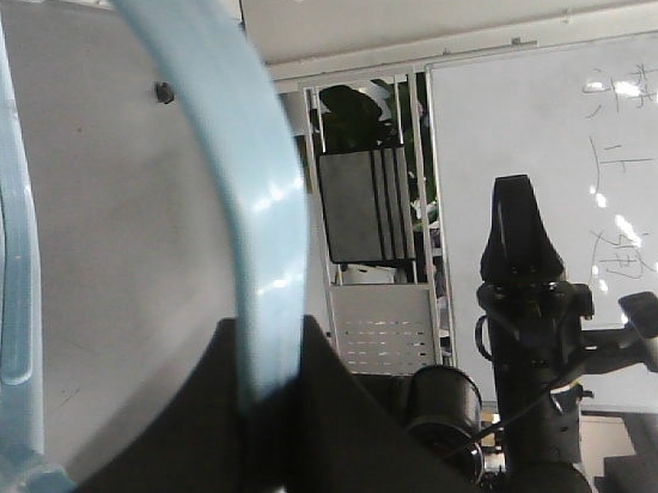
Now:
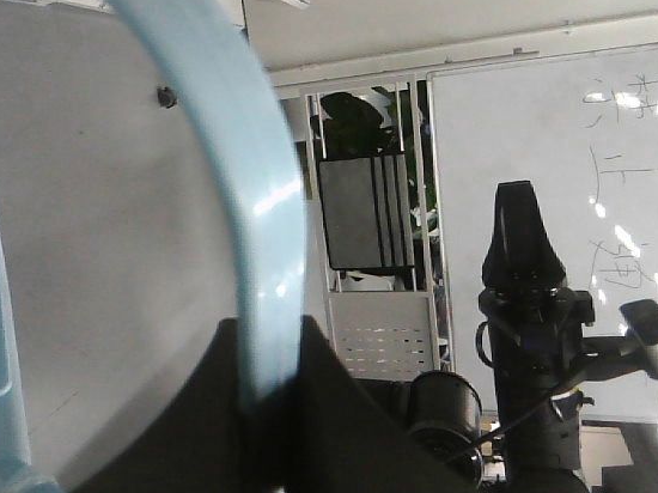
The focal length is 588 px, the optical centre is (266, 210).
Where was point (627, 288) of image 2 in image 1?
[628, 279]
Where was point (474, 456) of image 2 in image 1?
[474, 450]
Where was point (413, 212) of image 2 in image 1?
[413, 204]
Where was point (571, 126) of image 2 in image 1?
[570, 116]
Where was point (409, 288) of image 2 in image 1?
[410, 281]
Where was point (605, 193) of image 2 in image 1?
[606, 183]
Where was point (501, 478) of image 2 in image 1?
[503, 469]
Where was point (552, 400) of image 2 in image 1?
[551, 393]
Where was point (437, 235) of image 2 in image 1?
[437, 227]
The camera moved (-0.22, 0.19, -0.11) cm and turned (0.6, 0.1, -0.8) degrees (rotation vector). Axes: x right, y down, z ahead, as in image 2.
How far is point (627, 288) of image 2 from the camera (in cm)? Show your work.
Same point in image 1: (628, 279)
Lens distortion: small
With the camera's turn undone = (628, 279) rotated by (-0.6, -0.1, 0.8) degrees = (626, 290)
Disparity in y = 290 - 288 = 2 px, too small to triangulate
Depth by eye: about 180.7 cm
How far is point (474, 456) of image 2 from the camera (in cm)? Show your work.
Same point in image 1: (474, 450)
Lens distortion: small
With the camera's turn undone = (474, 450) rotated by (-0.6, -0.1, 0.8) degrees = (470, 460)
Disparity in x = 470 - 474 = -4 px, too small to triangulate
Depth by eye: about 43.7 cm
